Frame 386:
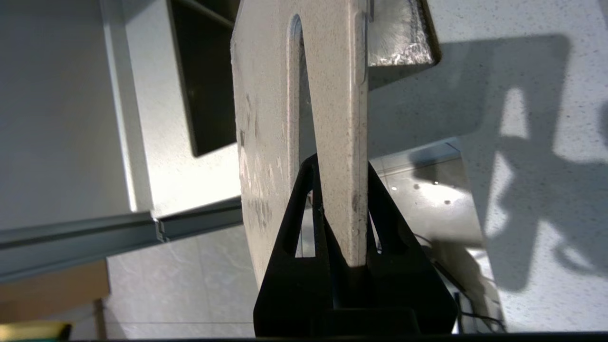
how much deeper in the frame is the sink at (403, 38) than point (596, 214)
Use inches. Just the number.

4

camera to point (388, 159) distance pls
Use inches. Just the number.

18

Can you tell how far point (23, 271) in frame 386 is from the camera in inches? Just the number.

21

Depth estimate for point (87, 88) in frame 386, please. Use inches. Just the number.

27

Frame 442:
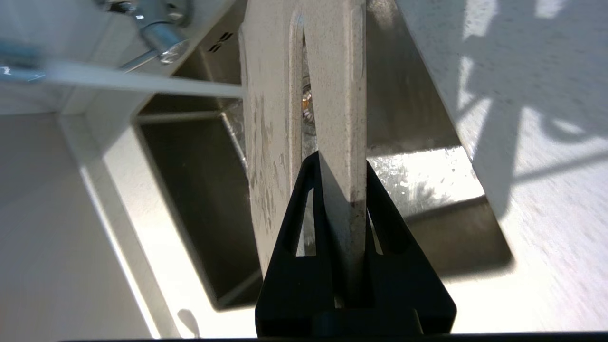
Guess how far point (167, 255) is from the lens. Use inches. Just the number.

25

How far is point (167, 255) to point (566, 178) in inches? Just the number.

26

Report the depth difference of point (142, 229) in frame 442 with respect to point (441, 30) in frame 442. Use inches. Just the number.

16

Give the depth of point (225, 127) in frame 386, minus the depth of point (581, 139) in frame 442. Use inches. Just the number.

21

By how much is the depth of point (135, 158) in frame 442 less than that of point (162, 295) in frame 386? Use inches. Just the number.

53

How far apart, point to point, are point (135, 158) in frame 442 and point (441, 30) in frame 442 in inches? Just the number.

23

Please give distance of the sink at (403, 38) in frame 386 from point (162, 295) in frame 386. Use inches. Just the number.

82

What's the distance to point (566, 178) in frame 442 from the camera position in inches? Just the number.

9

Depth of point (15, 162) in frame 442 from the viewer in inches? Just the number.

23

